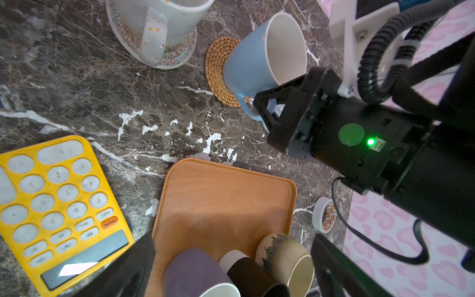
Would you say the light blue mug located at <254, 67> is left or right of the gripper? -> Hmm, right.
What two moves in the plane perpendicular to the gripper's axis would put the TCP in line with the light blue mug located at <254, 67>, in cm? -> Aligning the claw with the light blue mug located at <254, 67> in the gripper's frame takes 3.1 cm to the right and 7.9 cm up.
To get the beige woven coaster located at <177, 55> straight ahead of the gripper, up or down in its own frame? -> To aim directly at the beige woven coaster located at <177, 55>, the end effector must shift, in its own frame, up.
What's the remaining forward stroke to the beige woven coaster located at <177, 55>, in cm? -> 19.9 cm from the fingertips.
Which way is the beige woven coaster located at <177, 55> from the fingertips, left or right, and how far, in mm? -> Roughly 72 mm to the left for the beige woven coaster located at <177, 55>.
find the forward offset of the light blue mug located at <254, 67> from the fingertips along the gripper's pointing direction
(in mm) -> Still 158 mm.
